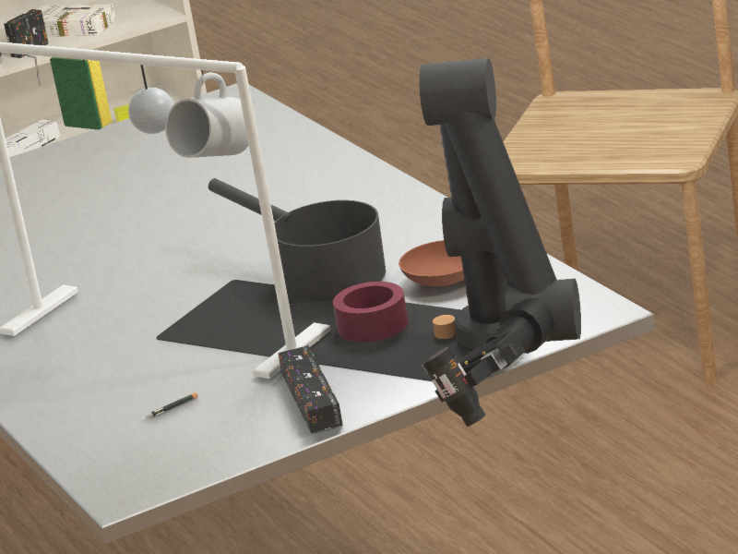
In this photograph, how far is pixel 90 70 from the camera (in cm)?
384.5

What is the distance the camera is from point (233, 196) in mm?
4160

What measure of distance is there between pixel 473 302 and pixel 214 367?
403mm

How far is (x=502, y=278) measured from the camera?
3746 mm

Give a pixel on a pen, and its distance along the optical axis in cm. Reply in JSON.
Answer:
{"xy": [172, 405], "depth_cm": 375.6}

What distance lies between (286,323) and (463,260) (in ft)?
0.933

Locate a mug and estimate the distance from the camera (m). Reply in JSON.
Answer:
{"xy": [207, 124], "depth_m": 3.799}

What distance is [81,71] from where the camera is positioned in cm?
384.6

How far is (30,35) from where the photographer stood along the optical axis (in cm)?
544.1

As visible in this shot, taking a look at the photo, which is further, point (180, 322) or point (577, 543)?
point (577, 543)

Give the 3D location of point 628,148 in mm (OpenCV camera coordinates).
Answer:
(506, -251, 5085)

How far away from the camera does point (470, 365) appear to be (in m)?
3.492

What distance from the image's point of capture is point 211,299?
160.55 inches

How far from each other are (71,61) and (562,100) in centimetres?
173.9

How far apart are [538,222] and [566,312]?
7.842 ft

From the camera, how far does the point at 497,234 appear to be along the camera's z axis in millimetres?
3614

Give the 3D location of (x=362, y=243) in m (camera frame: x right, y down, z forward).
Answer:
(-0.011, -0.051, 3.989)

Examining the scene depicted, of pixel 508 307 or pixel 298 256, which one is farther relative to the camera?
pixel 298 256

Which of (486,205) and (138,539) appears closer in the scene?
(486,205)
